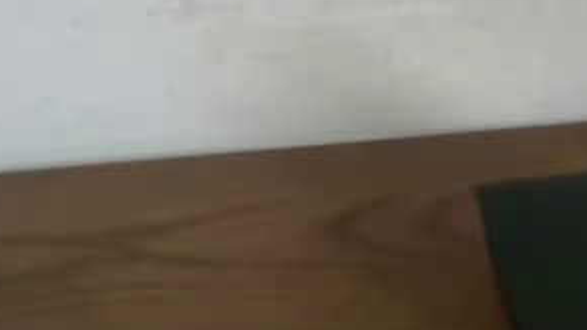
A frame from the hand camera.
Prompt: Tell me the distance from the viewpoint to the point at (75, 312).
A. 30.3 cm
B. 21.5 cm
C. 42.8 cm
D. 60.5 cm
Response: D. 60.5 cm

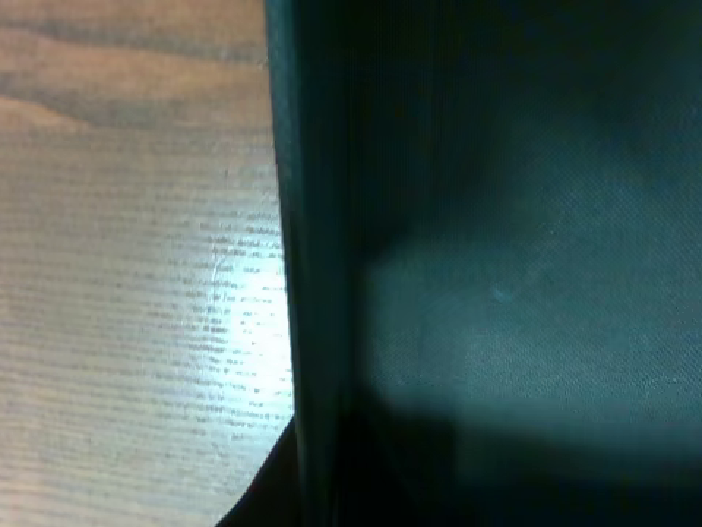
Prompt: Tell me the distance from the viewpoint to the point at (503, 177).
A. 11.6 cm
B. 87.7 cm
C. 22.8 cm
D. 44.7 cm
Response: A. 11.6 cm

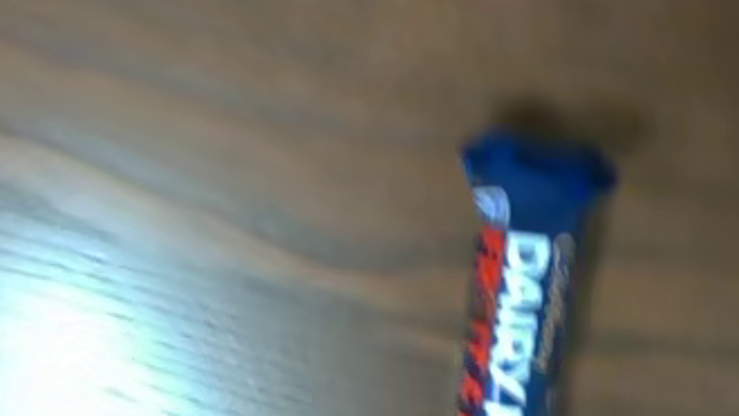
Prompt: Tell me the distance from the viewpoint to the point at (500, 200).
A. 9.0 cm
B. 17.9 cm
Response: B. 17.9 cm

